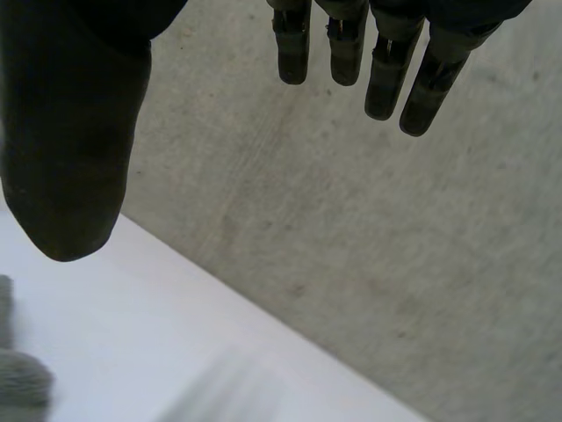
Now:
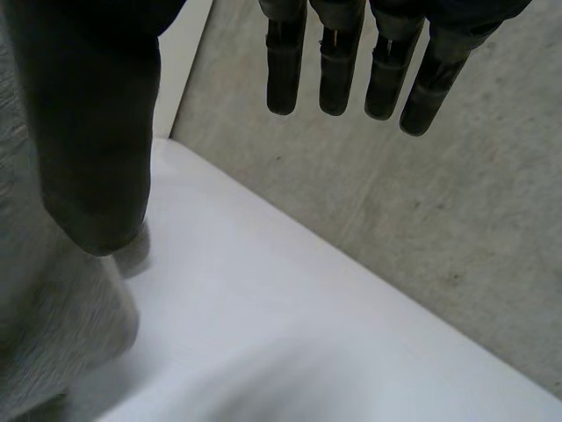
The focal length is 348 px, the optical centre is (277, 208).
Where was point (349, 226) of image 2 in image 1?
[209, 243]
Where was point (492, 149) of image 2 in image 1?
[328, 180]
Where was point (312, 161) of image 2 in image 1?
[173, 177]
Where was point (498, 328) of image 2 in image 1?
[330, 330]
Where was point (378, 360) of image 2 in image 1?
[223, 375]
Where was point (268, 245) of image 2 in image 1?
[121, 267]
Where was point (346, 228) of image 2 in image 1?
[205, 244]
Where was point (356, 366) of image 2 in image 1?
[202, 385]
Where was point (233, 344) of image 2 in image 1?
[68, 385]
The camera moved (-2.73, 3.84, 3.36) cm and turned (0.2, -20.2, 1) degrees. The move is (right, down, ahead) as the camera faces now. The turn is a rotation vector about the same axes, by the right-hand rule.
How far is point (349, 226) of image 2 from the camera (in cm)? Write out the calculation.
In image 1: (209, 243)
Lens distortion: small
With the camera's turn undone = (209, 243) rotated by (-0.2, 20.2, -1) degrees = (334, 244)
Parallax in y = 244 − 226 = 18 px
Pixels from centre = 244 − 208 = 36 px
Depth = (focal length × move down − pixels from centre × move ahead) ÷ parallax = (348 × 3.84 − 36 × 3.36) ÷ 18 = (1336.32 − 120.96) ÷ 18 = 1215.36 ÷ 18 = 67.5 cm
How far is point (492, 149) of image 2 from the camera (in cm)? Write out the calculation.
In image 1: (328, 180)
Lens distortion: small
With the camera's turn undone = (328, 180) rotated by (-0.2, 20.2, -1) degrees = (466, 176)
Parallax in y = 176 − 149 = 27 px
Pixels from centre = 176 − 208 = -32 px
Depth = (focal length × move down − pixels from centre × move ahead) ÷ parallax = (348 × 3.84 − (-32) × 3.36) ÷ 27 = (1336.32 − (-107.52)) ÷ 27 = 1443.84 ÷ 27 = 53.5 cm
